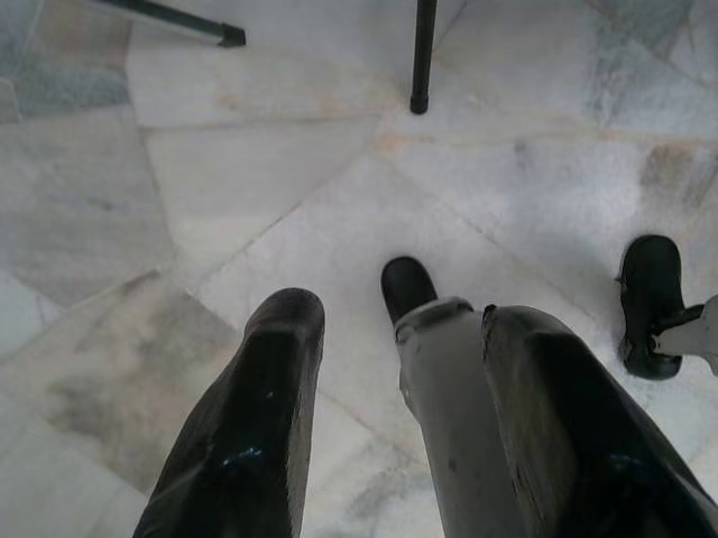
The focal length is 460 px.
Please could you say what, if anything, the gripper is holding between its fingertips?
The gripper does not appear to be holding anything between its fingertips.

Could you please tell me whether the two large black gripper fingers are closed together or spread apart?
The two large black fingers are spread apart, with a gap between them.

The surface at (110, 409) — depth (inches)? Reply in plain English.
The camera is 26.5 inches from the surface at (110, 409).

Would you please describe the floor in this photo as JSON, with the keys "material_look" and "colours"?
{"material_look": "marble-like stone slabs", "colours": ["white", "grey", "brownish"]}

